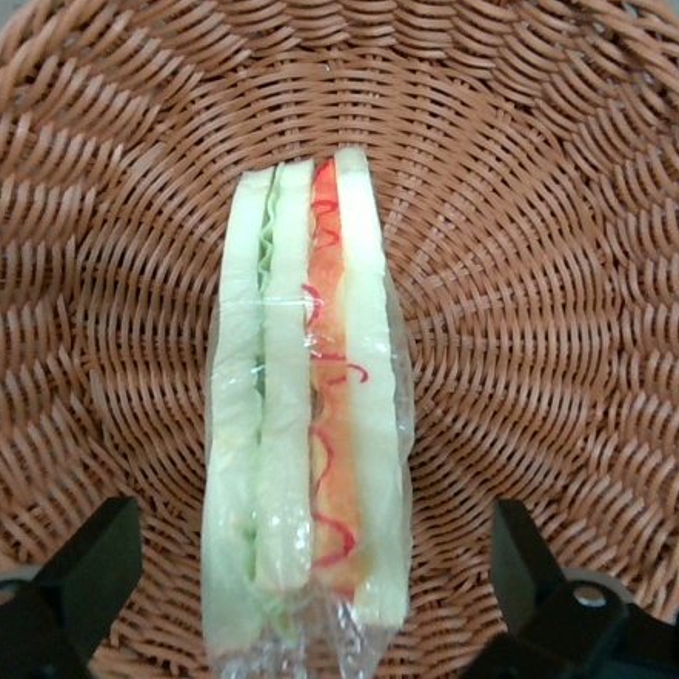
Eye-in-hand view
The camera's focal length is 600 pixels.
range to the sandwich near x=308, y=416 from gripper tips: 31mm
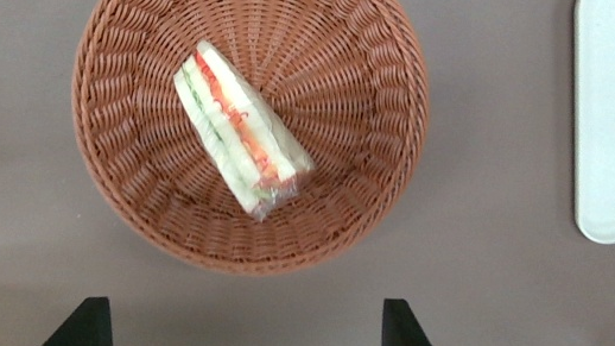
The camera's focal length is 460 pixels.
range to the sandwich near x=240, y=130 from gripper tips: 188mm
